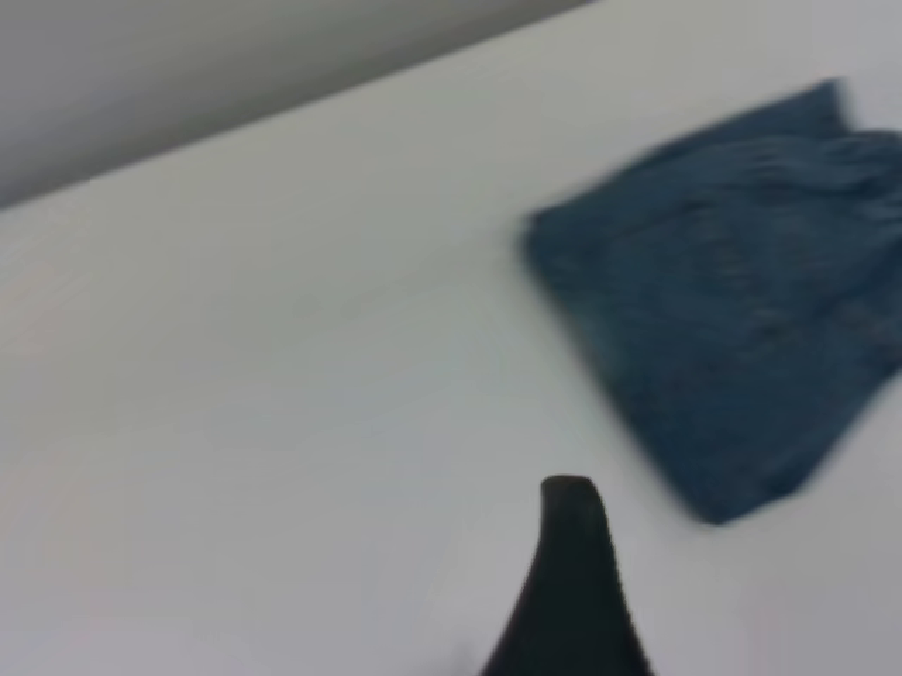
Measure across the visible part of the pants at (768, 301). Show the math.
Actual span ≈ 23.6 cm
Edge pixels: (682, 139), (840, 436)
Span in pixels = √((840 - 682)² + (436 - 139)²) = 336 px
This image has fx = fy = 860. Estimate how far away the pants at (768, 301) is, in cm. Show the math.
Distance = focal length × actual span / span in pixels = 860 × 23.6 / 336 = 60.4 cm
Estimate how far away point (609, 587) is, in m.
0.096
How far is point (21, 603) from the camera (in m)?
0.569
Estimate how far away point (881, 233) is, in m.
0.572
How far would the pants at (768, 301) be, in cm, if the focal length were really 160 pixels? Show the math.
Distance = focal length × actual span / span in pixels = 160 × 23.6 / 336 = 11.2 cm
